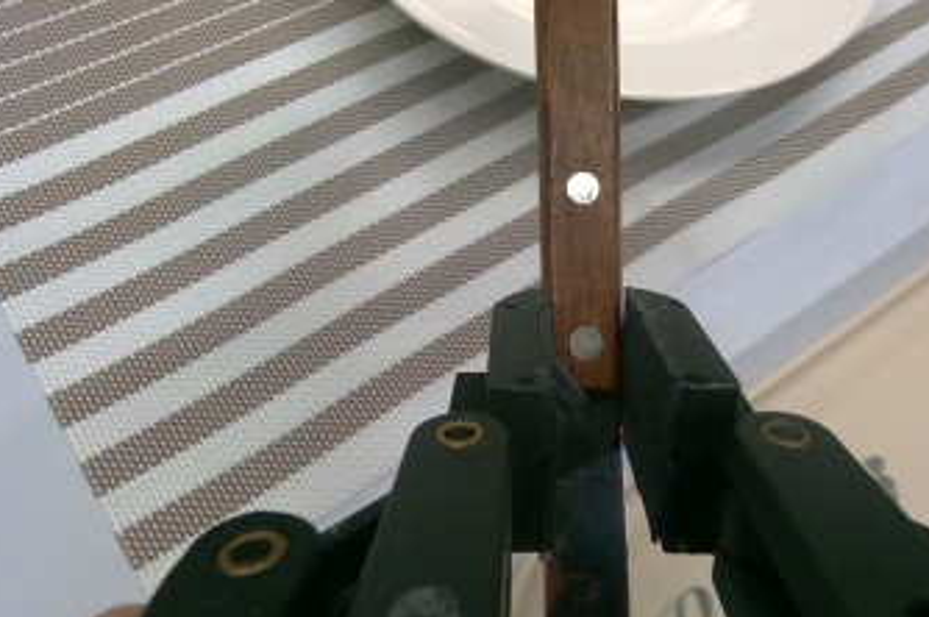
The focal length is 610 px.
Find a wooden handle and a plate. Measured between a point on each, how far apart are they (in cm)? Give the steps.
Wooden handle: pixel (566, 248), depth ≈ 9.5 cm
Plate: pixel (705, 48), depth ≈ 20.5 cm
Offset in the image plane ≈ 10.1 cm
Depth offset = 20.5 − 9.5 = 11.0 cm
Total distance = √(offset in the image plane² + depth offset²) = √(10.1² + 11.0²) = 14.9 cm
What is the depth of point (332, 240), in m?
0.20
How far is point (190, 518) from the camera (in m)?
0.17
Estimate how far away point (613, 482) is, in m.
0.10
